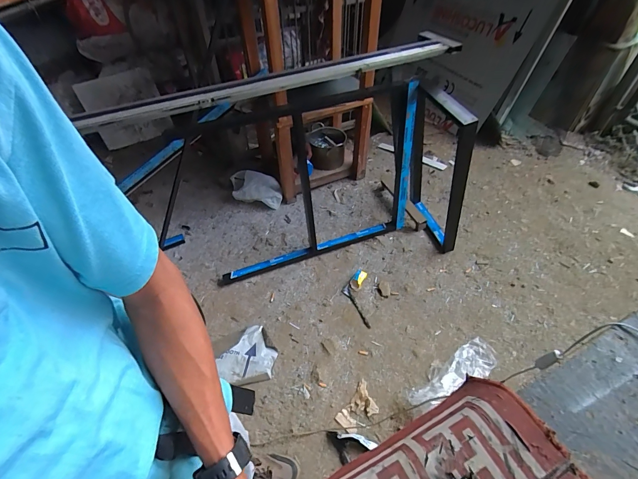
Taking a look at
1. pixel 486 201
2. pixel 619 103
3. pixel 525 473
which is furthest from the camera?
pixel 619 103

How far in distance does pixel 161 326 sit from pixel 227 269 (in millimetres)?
1276

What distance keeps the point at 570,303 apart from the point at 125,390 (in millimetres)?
1660

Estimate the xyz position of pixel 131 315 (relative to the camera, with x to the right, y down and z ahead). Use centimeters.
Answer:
(-19.3, 7.8, 33.3)

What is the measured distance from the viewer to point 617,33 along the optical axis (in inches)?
72.20

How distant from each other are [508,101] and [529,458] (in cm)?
227.2

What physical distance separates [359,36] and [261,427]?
220.0cm

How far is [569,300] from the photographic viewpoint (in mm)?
1391

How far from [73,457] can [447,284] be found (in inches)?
57.29

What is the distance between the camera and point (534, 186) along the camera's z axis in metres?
1.887

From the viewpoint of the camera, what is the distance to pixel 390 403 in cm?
114.3

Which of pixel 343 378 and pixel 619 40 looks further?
pixel 619 40

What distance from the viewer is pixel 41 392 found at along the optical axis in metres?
0.221

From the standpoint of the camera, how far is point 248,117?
4.438ft

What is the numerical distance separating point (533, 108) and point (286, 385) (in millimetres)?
2287

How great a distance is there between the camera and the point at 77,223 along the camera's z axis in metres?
0.225

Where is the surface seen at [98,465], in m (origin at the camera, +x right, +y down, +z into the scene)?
(-0.169, 0.173, 0.248)

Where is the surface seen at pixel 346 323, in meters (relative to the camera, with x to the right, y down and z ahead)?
(0.114, 0.356, 1.363)

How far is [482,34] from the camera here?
199.0 centimetres

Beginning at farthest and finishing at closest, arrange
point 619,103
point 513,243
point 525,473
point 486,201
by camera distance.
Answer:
1. point 619,103
2. point 486,201
3. point 513,243
4. point 525,473

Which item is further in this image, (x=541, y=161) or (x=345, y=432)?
(x=541, y=161)

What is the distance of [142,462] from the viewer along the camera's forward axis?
0.924 ft

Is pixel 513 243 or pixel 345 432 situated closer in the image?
pixel 345 432
